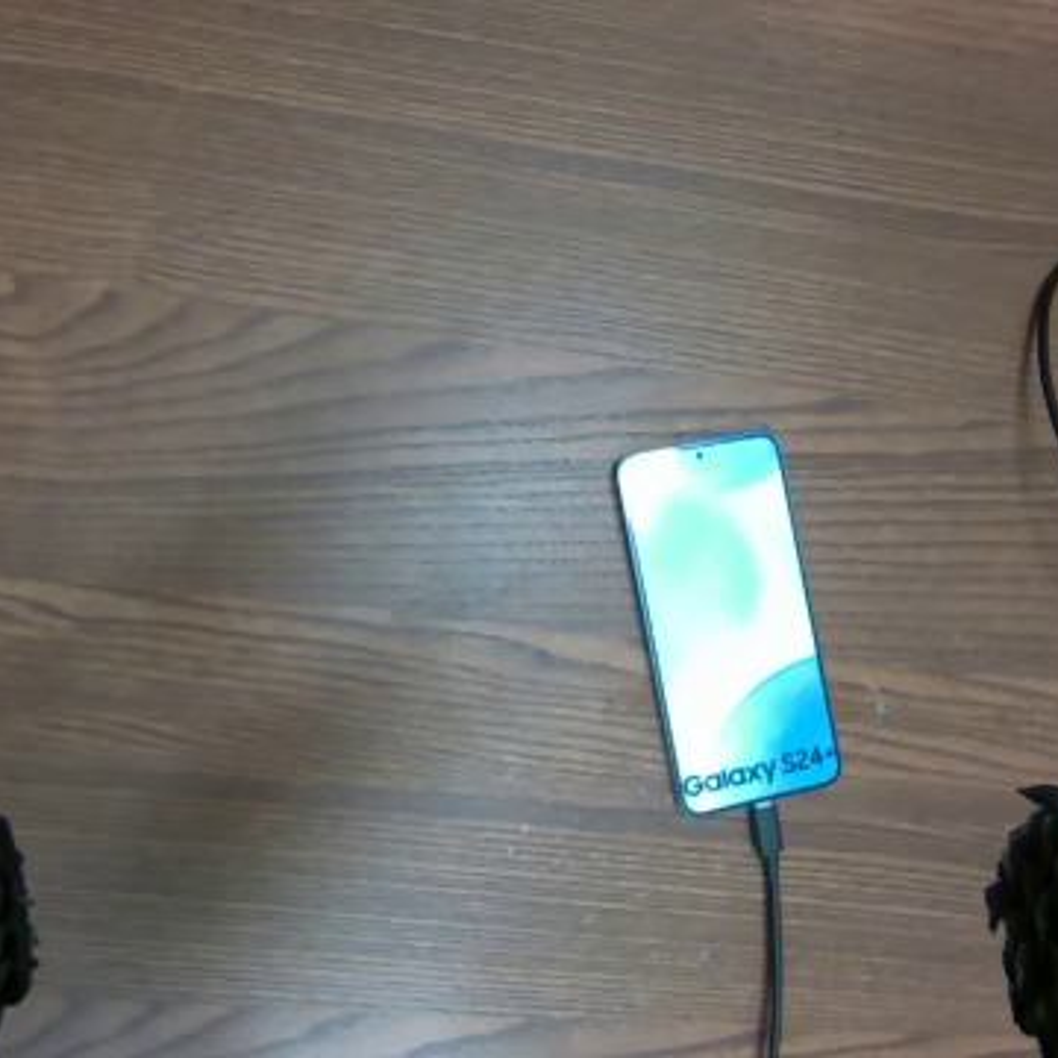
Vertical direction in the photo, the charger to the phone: up.
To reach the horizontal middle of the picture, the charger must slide left.
